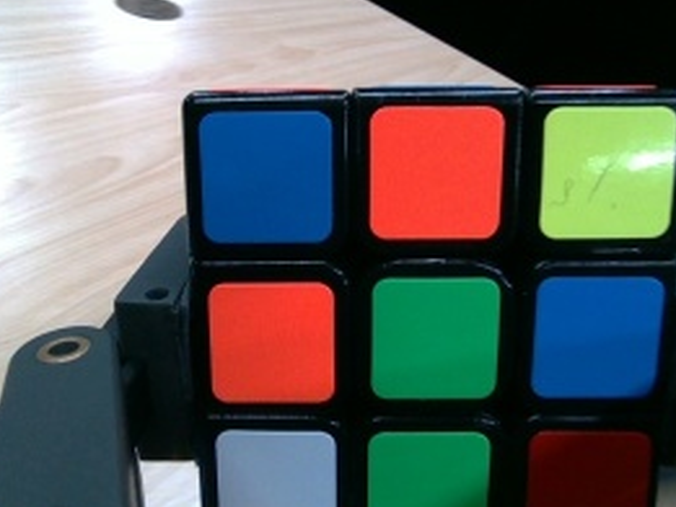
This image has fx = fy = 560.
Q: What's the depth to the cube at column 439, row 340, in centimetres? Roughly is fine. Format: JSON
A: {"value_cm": 7}
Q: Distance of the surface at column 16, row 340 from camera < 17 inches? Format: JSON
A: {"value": true}
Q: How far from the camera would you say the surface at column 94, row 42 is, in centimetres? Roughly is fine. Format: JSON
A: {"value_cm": 36}
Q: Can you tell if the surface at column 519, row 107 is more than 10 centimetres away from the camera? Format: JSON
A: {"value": false}
